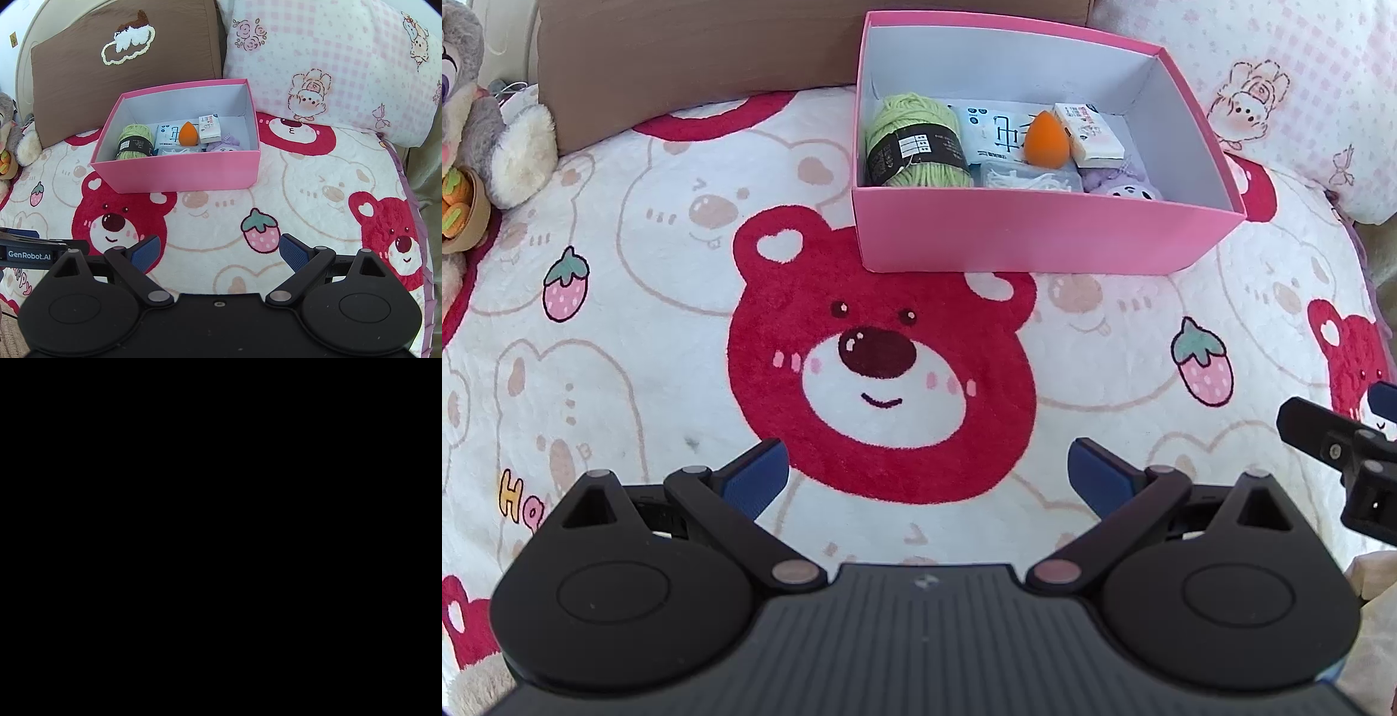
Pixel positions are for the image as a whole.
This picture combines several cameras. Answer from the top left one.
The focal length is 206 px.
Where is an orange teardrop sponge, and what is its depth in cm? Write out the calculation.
Position in the image: (188, 134)
Endpoints: (178, 134), (198, 134)
Size in the image = 198 - 178 = 20 px
Real size ≈ 4.0 cm
Distance from the camera = focal length * real size / size in the image = 206 * 4.0 / 20 = 41.2 cm
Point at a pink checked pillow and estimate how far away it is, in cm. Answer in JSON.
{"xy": [332, 63], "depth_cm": 33.5}
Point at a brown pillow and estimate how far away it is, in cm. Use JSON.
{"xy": [124, 54], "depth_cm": 35.5}
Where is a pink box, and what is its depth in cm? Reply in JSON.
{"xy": [177, 167], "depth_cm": 31.8}
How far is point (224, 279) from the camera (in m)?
0.297
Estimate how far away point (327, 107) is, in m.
0.417
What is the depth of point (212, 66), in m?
0.397
